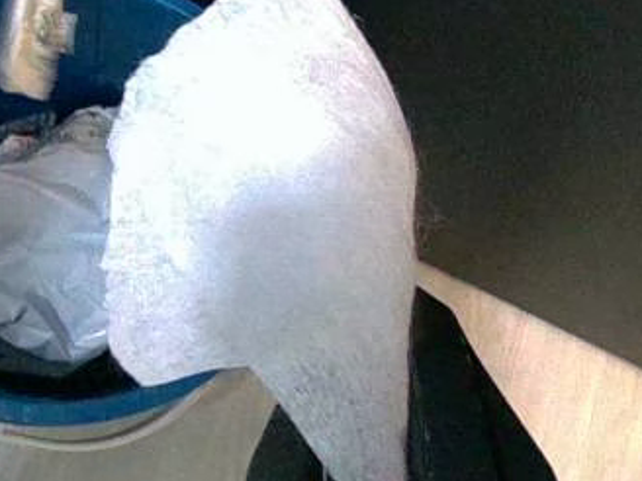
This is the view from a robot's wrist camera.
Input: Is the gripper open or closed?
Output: Closed on something
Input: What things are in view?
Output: White tissue-like sheet, black gripper, blue bin, crumpled white plastic, dark panel, light wood-look surface
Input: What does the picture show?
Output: A black gripper holds a white, tissue-like sheet beside a blue bin with crumpled white plastic in it.
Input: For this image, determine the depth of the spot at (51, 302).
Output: Roughly 58.9 cm from the viewpoint.
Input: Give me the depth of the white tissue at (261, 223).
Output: It's 7.7 cm away.
